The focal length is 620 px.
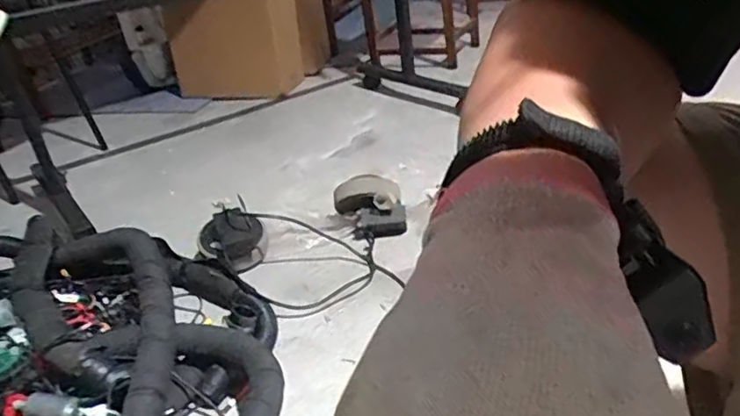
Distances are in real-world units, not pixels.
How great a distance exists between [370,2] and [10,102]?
1536mm

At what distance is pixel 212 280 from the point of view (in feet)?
3.877

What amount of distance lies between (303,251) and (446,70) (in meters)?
1.257

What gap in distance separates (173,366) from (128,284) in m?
0.349

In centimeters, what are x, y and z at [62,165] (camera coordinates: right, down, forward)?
(-89.8, -12.5, 179.8)

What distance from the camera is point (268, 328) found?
1.053 metres

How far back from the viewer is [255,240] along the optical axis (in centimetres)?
129.5

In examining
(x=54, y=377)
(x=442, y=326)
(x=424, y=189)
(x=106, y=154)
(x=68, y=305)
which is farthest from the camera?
(x=106, y=154)

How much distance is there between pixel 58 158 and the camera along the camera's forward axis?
1.812 meters

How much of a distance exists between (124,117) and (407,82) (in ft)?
3.223

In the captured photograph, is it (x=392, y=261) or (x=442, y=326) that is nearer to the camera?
(x=442, y=326)

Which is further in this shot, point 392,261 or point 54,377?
point 392,261

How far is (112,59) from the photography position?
2.097 meters

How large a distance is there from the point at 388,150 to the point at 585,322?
5.323ft

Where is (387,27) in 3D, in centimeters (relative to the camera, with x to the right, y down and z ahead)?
(7.4, -77.8, 265.2)

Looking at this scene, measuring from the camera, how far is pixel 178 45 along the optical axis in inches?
82.26

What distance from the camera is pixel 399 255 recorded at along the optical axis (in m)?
1.274

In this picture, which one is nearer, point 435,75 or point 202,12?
point 202,12

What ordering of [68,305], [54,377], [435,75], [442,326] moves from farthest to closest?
[435,75] > [68,305] > [54,377] > [442,326]

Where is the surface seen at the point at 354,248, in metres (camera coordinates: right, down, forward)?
(-0.033, 0.089, 1.337)

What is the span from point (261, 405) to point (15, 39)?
1409 mm

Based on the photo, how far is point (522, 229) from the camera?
0.618 ft

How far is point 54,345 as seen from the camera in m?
0.857
